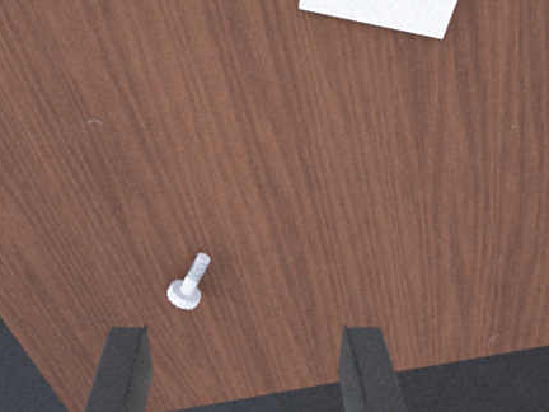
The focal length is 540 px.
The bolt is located 7.5 in from the end effector's fingertips.
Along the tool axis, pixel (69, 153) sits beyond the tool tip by 6.7 in.
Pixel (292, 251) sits 12.4 in from the camera.
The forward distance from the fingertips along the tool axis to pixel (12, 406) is 6.9 in.
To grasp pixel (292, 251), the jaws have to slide right.
